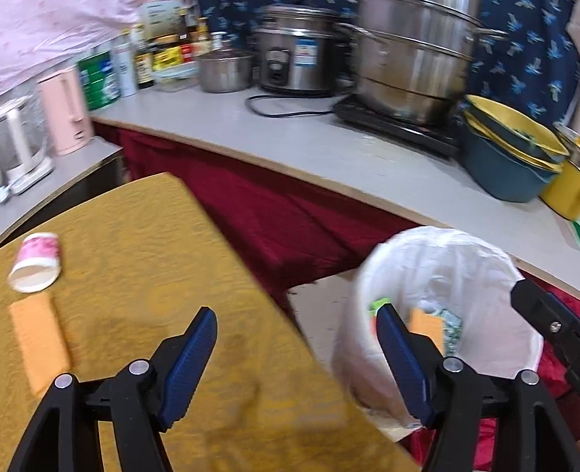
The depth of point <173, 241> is 14.1 in.
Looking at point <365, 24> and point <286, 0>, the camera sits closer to point <365, 24>.
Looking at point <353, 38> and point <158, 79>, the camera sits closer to point <353, 38>.
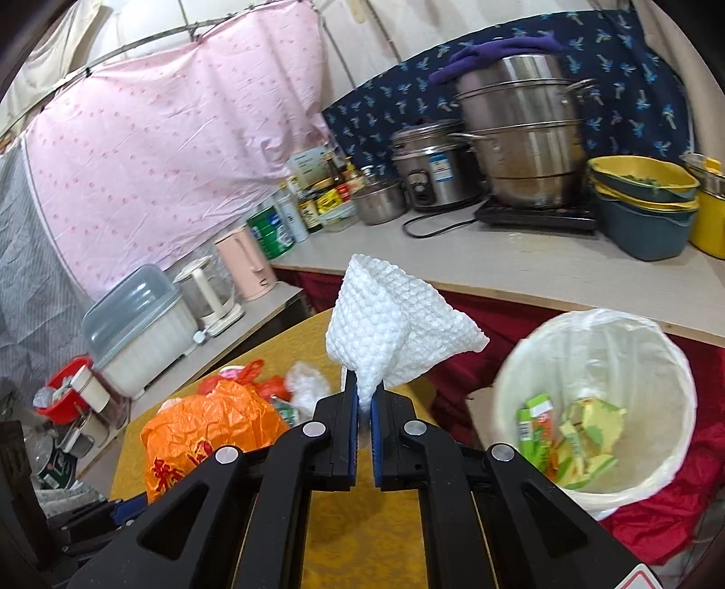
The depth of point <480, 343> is 5.3 in.
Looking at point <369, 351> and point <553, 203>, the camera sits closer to point <369, 351>.
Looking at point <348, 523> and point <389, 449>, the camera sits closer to point <389, 449>.
